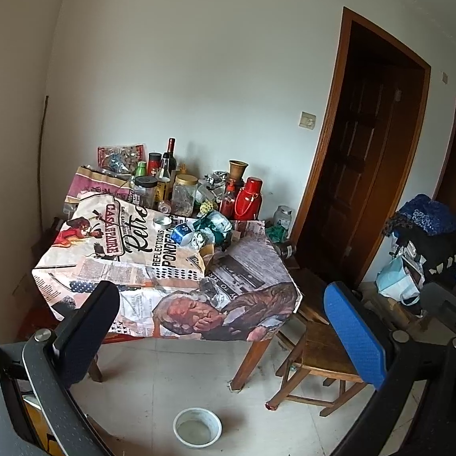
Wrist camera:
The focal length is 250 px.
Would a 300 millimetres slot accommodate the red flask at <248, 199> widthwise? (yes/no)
Yes.
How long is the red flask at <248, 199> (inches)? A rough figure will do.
Roughly 7 inches.
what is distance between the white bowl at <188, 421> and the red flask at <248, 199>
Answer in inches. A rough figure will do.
Roughly 38 inches.
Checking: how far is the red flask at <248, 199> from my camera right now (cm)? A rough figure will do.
Roughly 95 centimetres.
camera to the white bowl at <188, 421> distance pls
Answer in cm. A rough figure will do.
Roughly 73 centimetres.
